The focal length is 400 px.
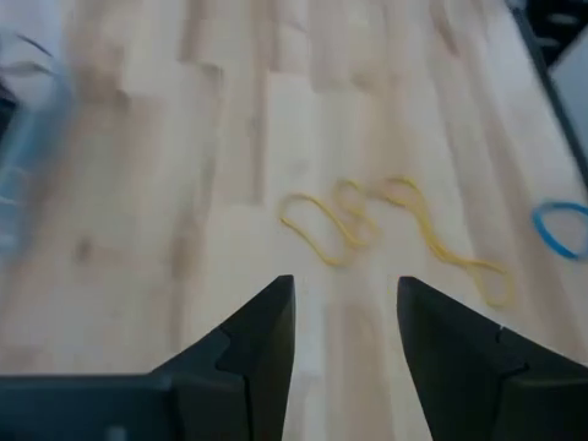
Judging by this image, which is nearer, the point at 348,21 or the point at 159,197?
the point at 159,197

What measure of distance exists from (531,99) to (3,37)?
50.4 cm

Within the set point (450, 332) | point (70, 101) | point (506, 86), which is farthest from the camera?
point (506, 86)

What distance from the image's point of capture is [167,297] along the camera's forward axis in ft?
0.916

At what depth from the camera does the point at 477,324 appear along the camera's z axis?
75 millimetres

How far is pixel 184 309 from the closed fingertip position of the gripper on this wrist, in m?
0.196

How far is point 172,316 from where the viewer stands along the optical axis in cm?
27.3

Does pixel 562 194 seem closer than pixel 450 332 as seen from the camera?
No

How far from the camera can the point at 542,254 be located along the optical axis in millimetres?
335

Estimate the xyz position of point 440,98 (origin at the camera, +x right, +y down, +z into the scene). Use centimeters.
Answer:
(15.4, -12.8, 41.0)

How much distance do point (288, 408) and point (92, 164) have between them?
0.778ft

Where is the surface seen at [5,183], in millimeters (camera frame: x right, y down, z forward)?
(-187, -24, 264)

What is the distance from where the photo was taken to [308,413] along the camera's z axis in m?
0.255

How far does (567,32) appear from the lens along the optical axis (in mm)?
647

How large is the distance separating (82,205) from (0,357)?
112mm

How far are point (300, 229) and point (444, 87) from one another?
23.9 cm

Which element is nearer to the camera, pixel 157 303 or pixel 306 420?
pixel 306 420

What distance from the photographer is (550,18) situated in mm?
630

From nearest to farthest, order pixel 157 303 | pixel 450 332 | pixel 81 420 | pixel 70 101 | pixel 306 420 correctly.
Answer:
1. pixel 81 420
2. pixel 450 332
3. pixel 306 420
4. pixel 157 303
5. pixel 70 101

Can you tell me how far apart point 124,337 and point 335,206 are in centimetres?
18.3

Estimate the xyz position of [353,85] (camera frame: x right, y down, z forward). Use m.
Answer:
(0.061, -0.138, 0.402)

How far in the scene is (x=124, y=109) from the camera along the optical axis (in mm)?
350

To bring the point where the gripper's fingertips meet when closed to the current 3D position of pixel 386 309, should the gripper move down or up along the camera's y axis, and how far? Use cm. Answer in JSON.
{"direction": "down", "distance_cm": 4.7}

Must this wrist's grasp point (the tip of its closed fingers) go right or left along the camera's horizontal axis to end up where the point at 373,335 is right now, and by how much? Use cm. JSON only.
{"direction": "right", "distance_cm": 4.2}

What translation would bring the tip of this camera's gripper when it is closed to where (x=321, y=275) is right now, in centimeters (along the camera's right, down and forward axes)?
(0.6, 2.1, 19.2)

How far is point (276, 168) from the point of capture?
0.342m

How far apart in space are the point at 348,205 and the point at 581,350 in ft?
0.709
